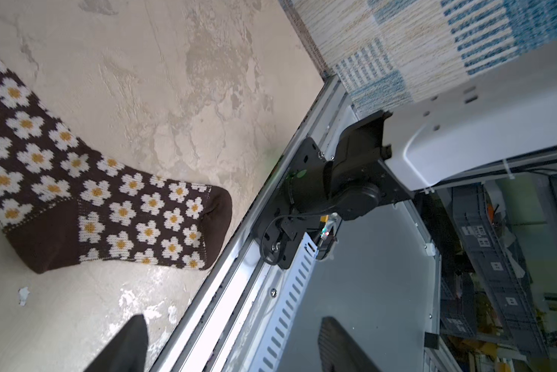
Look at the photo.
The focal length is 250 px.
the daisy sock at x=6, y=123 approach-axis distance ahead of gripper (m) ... 0.11
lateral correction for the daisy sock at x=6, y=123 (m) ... left: 0.16
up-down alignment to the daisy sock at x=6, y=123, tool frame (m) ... up: 0.04
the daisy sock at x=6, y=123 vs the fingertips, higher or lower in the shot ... higher
